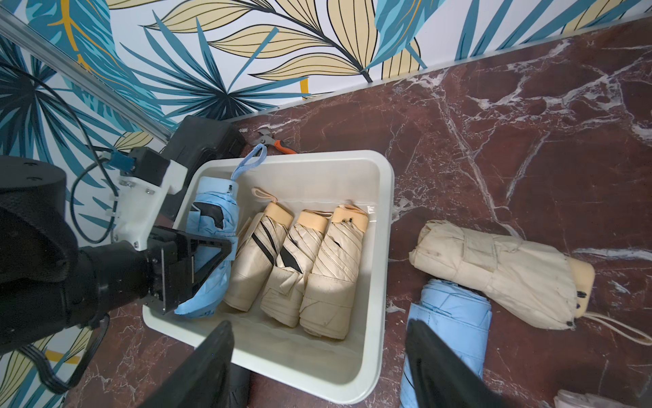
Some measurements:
What advance is still needed to bring the fingertips level with the light blue folded umbrella at pixel column 212, row 218?
Answer:
approx. 19.0 centimeters
Lateral offset direction of the light blue folded umbrella at pixel column 212, row 218 relative to the TCP: left or right?
Answer:
left
